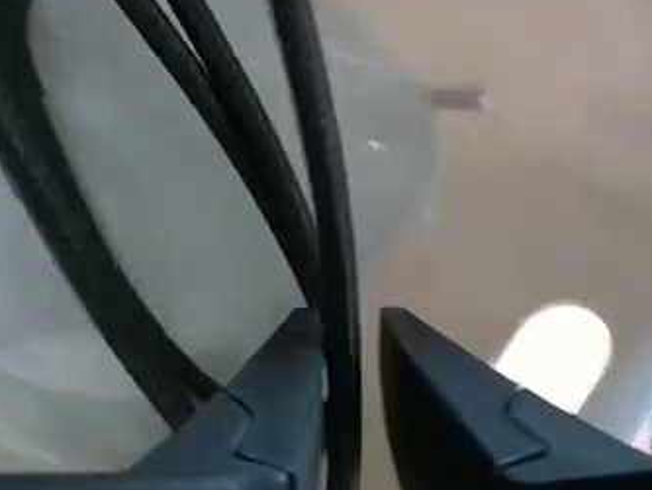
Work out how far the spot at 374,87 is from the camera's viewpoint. Approximately 0.156 m
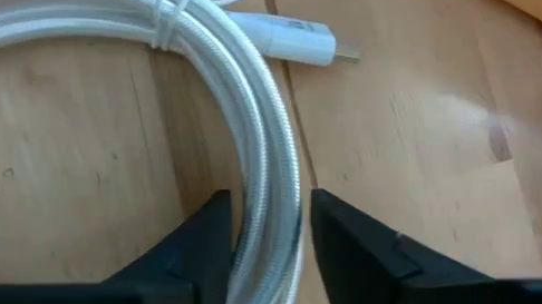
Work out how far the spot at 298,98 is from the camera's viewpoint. Approximately 0.127 m
